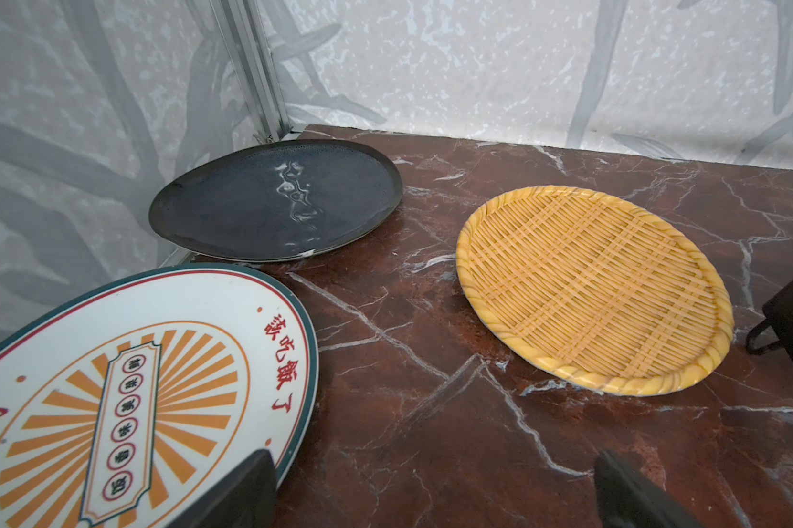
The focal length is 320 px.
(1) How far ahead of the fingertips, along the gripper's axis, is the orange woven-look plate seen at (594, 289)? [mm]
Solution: Around 141 mm to go.
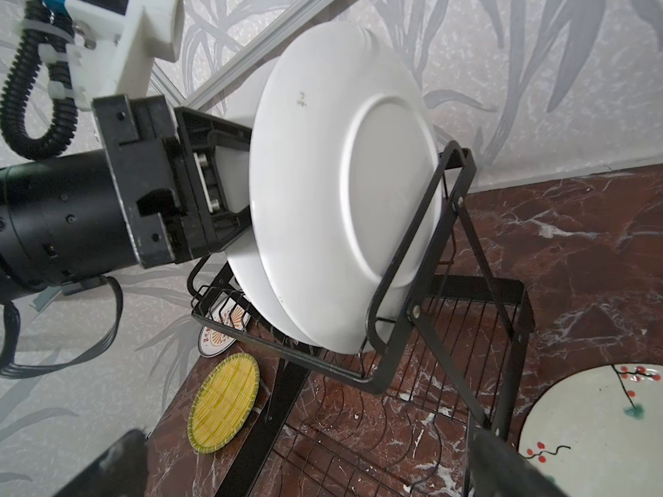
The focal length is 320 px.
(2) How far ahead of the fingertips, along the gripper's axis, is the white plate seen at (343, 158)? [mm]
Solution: Around 114 mm to go.
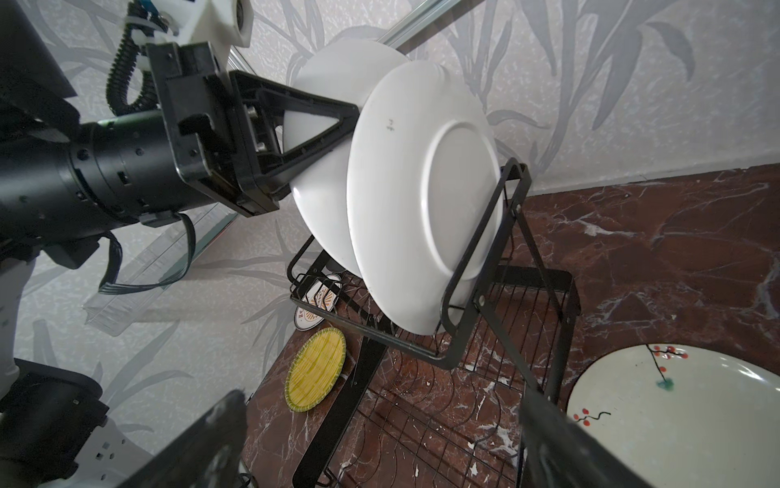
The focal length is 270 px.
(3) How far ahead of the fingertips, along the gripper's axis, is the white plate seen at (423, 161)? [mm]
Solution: Around 119 mm to go.
